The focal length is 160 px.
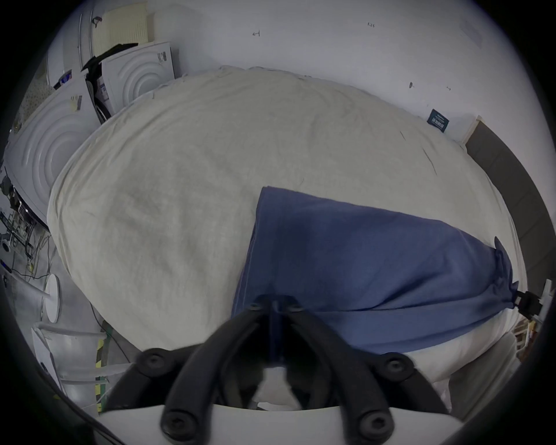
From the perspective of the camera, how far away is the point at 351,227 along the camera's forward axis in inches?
5.95

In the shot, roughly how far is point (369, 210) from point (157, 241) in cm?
22.3

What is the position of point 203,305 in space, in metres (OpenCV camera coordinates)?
(-0.058, 0.064, 0.110)

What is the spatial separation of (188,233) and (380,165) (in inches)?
10.82

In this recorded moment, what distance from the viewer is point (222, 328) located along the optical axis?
0.066m

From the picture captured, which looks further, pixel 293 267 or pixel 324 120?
pixel 324 120

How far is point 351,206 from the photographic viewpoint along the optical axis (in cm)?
16.5

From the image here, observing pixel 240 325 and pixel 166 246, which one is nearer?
pixel 240 325

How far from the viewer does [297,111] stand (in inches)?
11.11

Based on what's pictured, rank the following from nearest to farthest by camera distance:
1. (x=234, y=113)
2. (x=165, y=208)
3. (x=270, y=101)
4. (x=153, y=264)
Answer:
(x=153, y=264), (x=165, y=208), (x=234, y=113), (x=270, y=101)

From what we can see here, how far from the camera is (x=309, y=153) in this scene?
0.685 feet

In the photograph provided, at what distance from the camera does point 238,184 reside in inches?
6.74

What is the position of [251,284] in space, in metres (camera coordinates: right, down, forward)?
(-0.021, 0.048, 0.121)

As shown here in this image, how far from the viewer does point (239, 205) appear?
0.520 ft

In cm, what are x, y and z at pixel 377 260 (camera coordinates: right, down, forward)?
(9.7, 3.7, 14.0)

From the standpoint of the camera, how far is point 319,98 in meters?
0.348

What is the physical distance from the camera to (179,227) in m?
0.141

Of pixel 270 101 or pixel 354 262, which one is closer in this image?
pixel 354 262

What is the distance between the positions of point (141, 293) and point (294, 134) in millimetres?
279

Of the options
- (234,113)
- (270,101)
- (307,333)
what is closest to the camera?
(307,333)

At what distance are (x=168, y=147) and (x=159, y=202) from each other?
11.5 centimetres

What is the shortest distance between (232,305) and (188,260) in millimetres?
54

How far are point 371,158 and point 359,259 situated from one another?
0.580 ft
